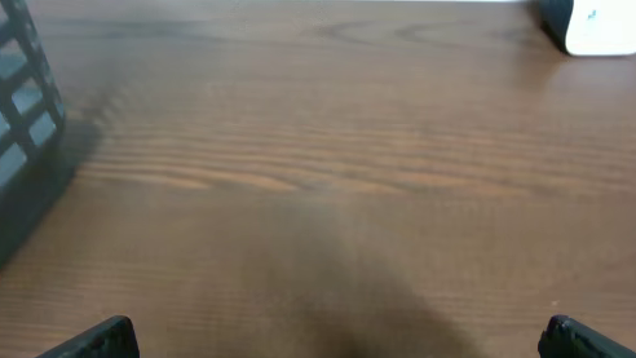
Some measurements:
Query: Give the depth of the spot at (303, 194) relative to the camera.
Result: Somewhere near 287 mm.
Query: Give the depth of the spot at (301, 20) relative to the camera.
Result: Somewhere near 502 mm.
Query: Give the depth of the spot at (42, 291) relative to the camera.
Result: Somewhere near 237 mm.
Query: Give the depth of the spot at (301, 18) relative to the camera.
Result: Somewhere near 505 mm.
